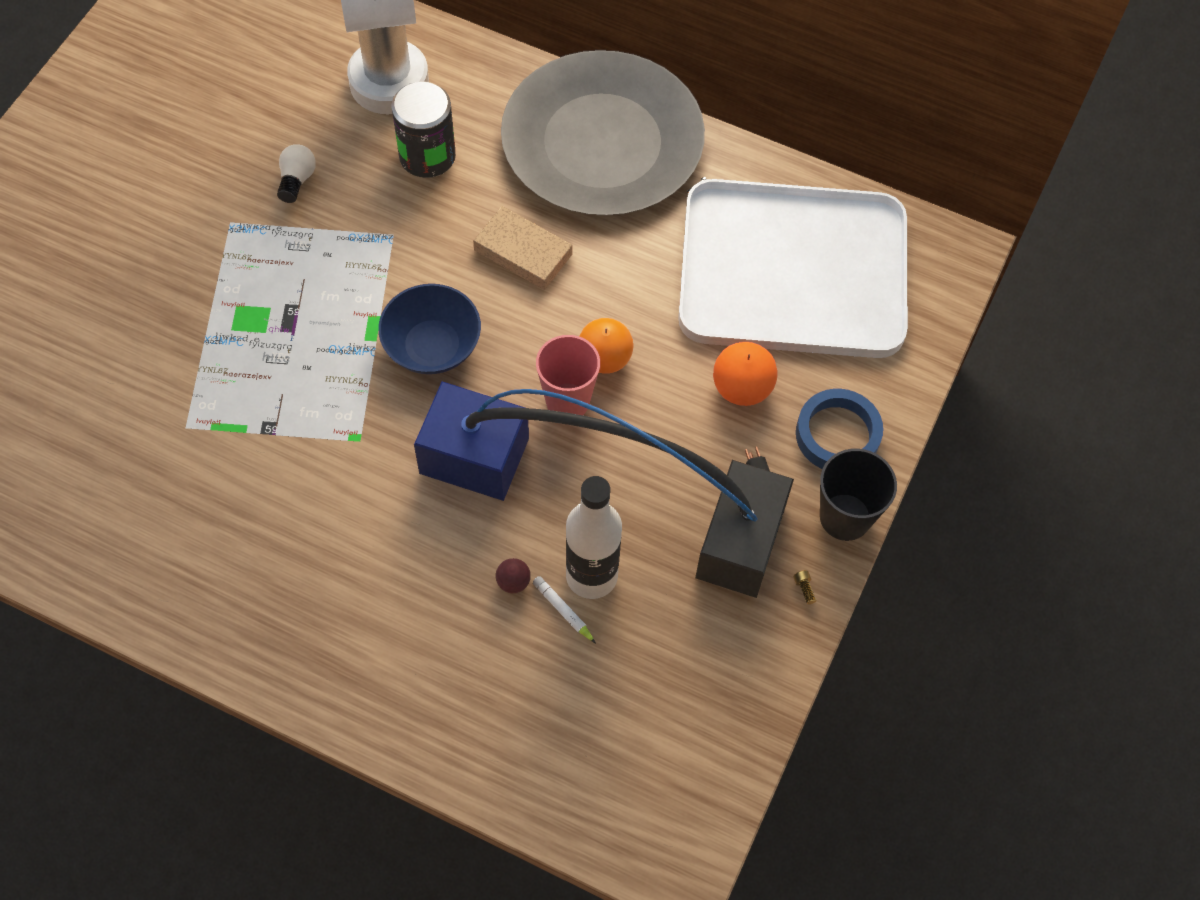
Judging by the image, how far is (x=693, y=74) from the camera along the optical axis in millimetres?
2471

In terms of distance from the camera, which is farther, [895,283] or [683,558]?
[895,283]

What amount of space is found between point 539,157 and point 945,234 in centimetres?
53.5

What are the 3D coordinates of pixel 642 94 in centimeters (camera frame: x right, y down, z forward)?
(5.7, -47.6, 211.3)

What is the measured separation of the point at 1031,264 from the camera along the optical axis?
2948 mm

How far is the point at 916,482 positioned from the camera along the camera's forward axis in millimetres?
2741

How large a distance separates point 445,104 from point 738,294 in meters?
0.436

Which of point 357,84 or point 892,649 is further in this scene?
point 892,649

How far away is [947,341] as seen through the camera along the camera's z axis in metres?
1.961

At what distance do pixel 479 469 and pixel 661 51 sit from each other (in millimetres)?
956

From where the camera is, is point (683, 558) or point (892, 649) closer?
point (683, 558)

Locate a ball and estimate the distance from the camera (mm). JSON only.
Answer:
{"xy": [513, 575], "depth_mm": 1768}

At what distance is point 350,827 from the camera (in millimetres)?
2454

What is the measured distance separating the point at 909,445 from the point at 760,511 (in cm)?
24.1

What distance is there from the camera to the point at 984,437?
2783 millimetres

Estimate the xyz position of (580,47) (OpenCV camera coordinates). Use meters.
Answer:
(-0.031, -0.648, 2.541)

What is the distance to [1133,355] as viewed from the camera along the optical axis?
2.865 metres

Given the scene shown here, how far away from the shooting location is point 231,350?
1933mm
